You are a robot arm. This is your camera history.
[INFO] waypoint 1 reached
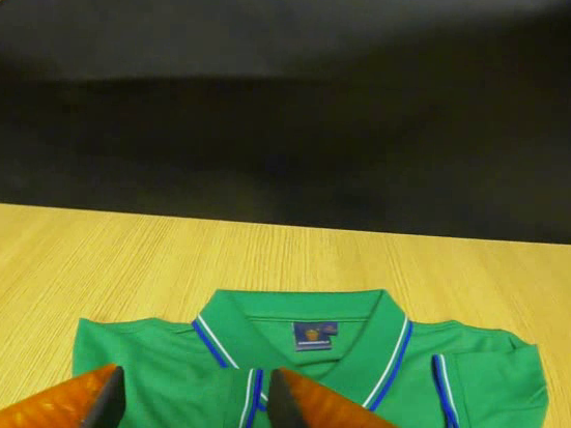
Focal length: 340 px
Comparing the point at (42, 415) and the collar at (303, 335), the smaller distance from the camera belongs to the point at (42, 415).
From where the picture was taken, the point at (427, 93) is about 0.315 metres away.
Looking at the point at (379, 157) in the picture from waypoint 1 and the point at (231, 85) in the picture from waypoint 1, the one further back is the point at (379, 157) in the picture from waypoint 1.
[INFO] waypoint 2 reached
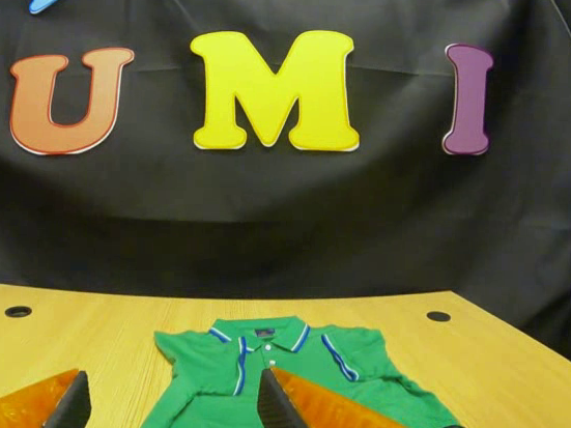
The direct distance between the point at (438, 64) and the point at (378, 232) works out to 0.545 metres.
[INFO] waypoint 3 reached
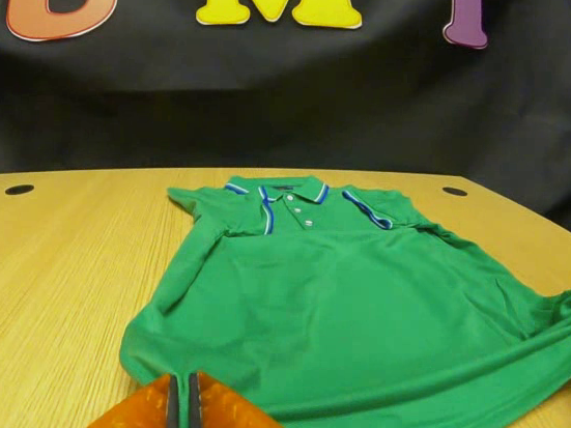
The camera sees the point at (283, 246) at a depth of 0.336 metres.
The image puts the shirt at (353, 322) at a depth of 0.239 metres.
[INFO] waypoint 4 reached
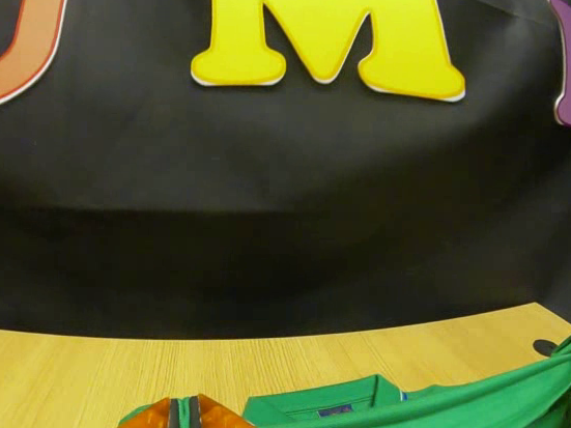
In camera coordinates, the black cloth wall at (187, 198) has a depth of 0.373 metres.
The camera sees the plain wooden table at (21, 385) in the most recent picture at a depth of 0.202 metres.
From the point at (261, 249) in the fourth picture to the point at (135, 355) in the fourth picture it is 0.209 metres.
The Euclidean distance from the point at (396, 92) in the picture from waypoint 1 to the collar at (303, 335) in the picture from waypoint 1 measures 0.275 metres.
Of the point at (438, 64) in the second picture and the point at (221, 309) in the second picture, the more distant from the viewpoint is the point at (438, 64) in the second picture.
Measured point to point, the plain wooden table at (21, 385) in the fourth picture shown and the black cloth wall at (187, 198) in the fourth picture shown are 0.301 metres apart.
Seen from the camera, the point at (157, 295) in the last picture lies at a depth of 0.395 metres.
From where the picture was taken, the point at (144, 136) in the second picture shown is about 0.644 metres away.
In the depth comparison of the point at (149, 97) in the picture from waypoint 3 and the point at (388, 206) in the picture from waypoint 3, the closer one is the point at (388, 206) in the picture from waypoint 3.
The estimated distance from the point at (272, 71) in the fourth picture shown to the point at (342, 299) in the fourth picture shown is 0.355 metres.
